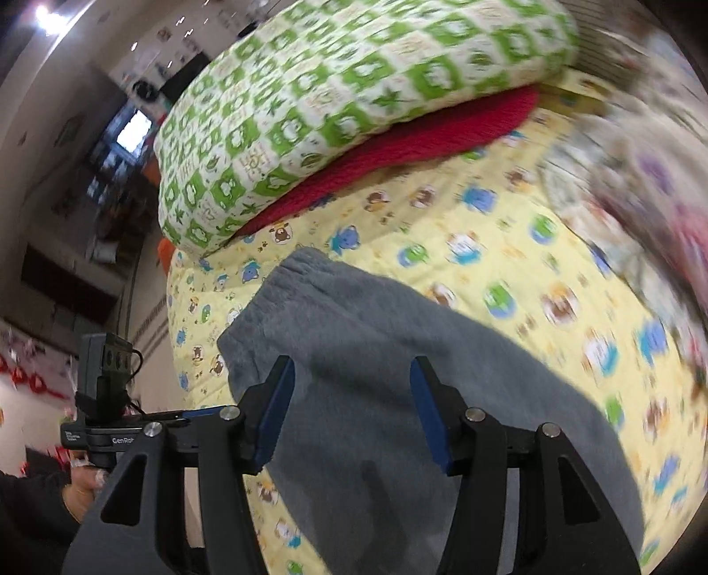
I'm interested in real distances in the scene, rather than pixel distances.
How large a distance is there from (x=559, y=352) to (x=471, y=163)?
199 millimetres

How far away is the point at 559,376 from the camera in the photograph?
0.459ft

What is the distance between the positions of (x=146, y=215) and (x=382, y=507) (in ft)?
14.469

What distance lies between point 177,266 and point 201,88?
32.4 centimetres

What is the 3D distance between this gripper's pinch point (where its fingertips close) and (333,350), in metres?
0.070

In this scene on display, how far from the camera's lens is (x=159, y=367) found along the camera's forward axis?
5.864ft

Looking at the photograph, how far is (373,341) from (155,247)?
3.805m

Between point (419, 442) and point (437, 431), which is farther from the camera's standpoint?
point (419, 442)

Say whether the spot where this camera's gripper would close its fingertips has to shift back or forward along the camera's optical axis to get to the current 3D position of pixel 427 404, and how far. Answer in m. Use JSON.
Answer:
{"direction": "back", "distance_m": 0.041}

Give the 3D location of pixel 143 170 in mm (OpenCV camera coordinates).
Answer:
(-1812, -1052, 1677)

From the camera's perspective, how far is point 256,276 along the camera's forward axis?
0.333 m

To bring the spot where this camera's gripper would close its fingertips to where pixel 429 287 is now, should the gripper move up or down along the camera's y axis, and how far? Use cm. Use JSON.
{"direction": "up", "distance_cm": 4.0}

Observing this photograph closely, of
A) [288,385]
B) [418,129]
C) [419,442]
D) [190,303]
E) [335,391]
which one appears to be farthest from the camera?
[190,303]

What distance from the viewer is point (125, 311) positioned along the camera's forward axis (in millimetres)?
2694

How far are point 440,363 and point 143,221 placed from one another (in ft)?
14.576

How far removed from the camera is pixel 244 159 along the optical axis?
24.5 centimetres

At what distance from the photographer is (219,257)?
1.202ft

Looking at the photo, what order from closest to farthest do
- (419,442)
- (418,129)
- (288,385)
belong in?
(288,385), (419,442), (418,129)

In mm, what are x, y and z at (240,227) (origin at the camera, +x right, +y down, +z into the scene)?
(-142, -81, 319)

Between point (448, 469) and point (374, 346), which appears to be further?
point (374, 346)

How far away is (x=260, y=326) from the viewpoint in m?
0.232

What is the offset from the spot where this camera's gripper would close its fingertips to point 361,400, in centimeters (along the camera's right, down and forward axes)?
(0.6, 4.0, 5.2)

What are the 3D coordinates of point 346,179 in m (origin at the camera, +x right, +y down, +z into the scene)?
(-0.006, -0.118, 0.271)

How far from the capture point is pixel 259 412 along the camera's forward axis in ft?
0.260

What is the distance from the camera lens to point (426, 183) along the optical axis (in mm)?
258

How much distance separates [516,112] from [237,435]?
13.51 inches

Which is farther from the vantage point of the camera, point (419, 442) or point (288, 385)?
point (419, 442)
